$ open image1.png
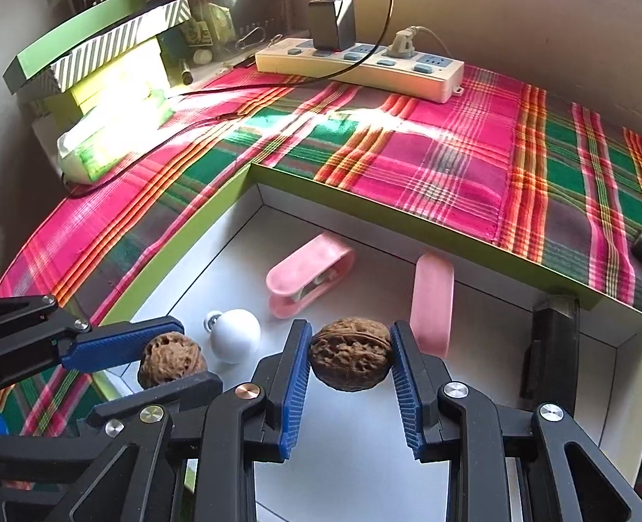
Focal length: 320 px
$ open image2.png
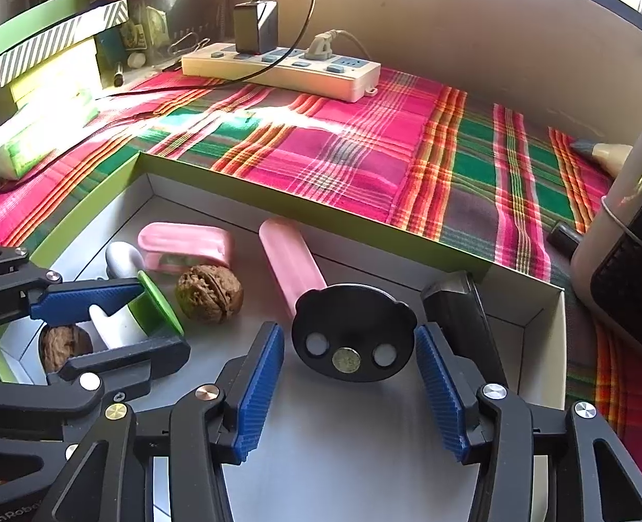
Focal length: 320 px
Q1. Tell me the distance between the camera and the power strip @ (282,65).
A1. around 29.6 centimetres

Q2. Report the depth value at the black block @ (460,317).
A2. around 11.4 centimetres

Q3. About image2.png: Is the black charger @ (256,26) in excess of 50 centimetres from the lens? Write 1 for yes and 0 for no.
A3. 0

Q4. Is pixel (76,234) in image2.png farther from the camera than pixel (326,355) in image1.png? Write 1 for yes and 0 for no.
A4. 1

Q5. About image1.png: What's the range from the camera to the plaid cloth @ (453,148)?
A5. around 22.5 centimetres

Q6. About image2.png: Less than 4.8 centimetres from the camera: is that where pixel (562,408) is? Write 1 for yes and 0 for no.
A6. 0

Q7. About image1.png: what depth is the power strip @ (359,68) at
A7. around 29.3 centimetres

